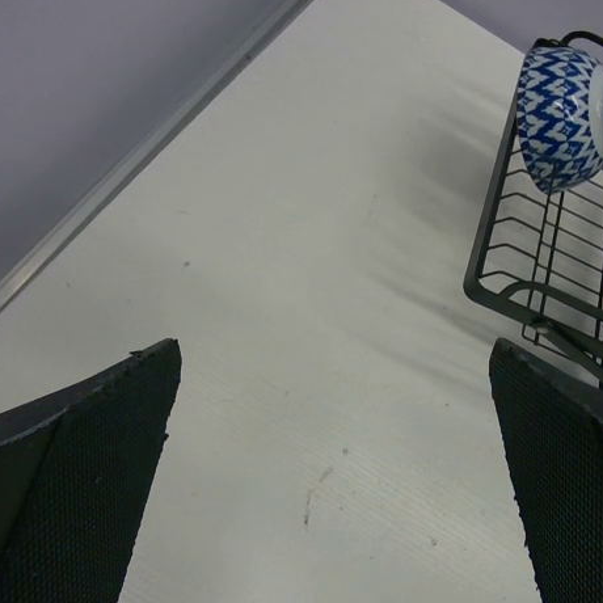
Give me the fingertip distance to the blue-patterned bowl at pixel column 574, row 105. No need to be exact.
31 cm
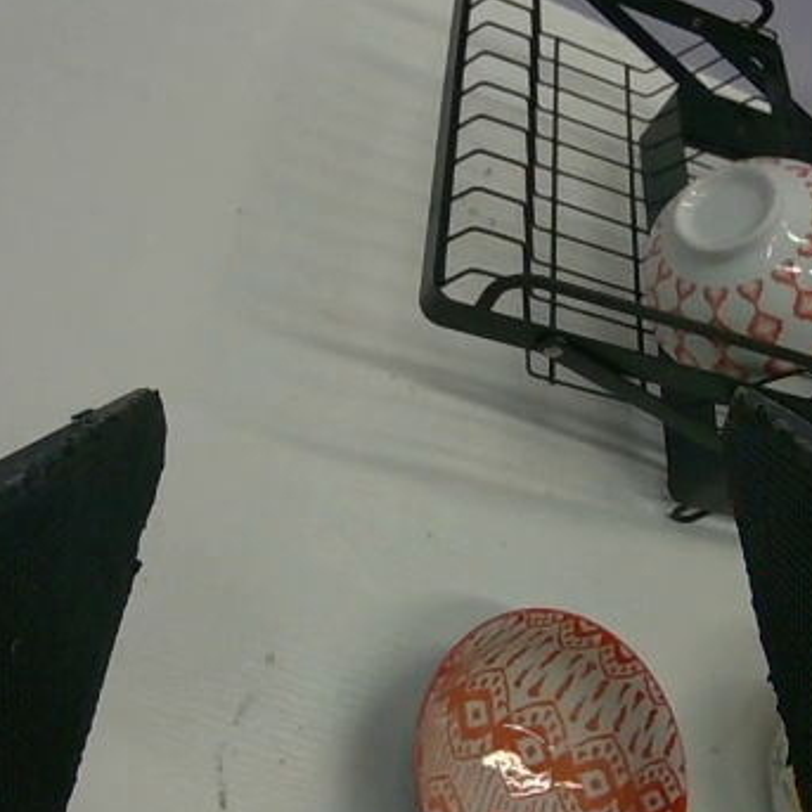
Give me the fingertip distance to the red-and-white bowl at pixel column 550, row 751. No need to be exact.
28 cm
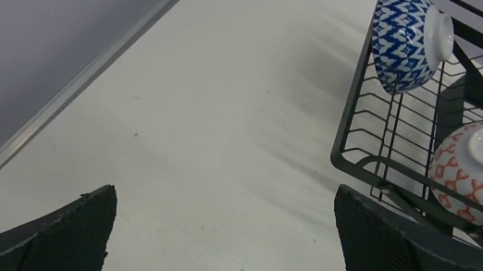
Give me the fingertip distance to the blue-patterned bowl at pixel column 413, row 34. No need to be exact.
31 cm
